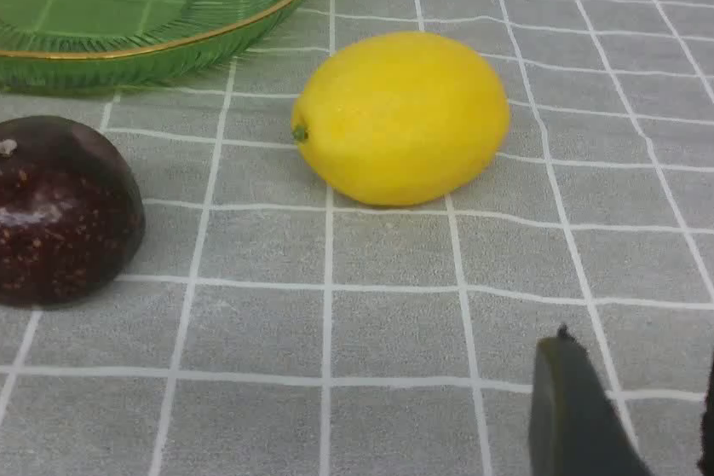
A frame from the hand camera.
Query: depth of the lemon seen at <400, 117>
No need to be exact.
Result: Approx. 273 millimetres.
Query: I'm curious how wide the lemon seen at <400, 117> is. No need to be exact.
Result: Approx. 79 millimetres.
